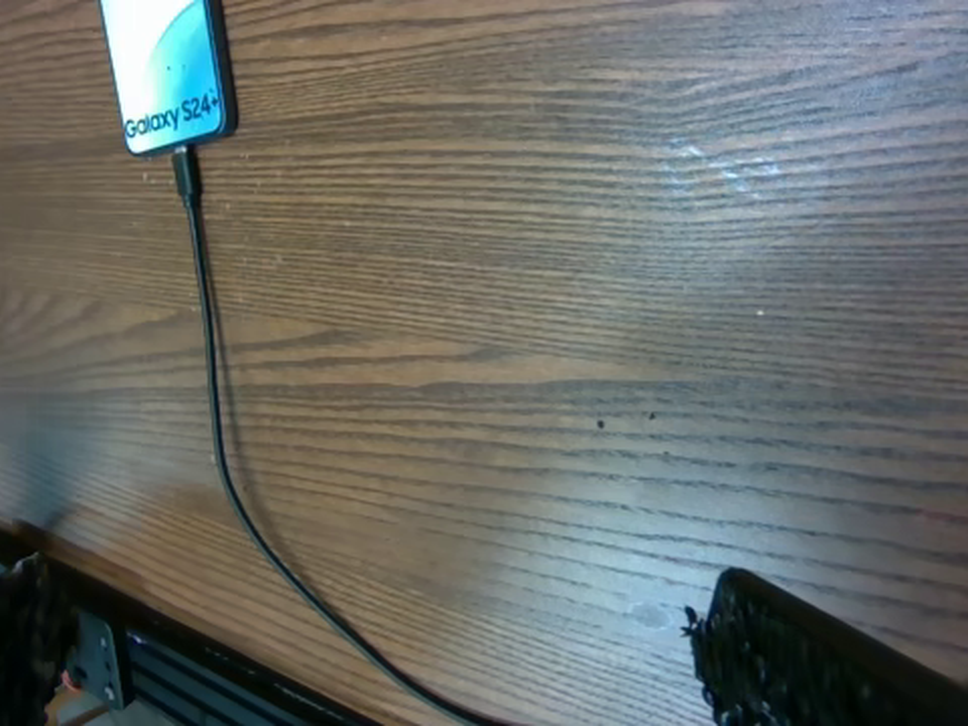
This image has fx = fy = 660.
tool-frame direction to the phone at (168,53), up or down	up
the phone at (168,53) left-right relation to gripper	left
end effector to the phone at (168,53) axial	25.7 cm
